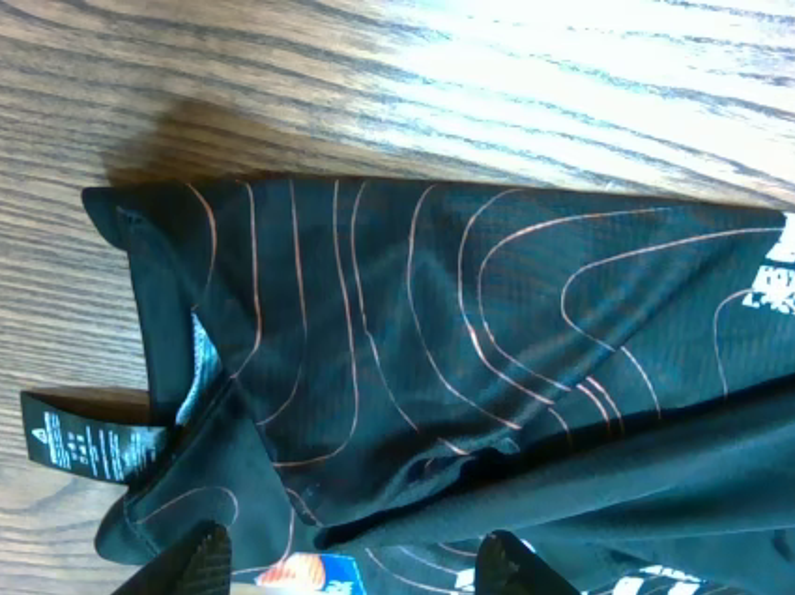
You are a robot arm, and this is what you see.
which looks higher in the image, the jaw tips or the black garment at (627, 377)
the black garment at (627, 377)

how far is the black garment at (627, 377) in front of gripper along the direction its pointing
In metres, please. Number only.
0.082

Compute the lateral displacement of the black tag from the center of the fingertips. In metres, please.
left: 0.083

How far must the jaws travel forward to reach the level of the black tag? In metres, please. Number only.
0.090

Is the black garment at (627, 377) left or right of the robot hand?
right

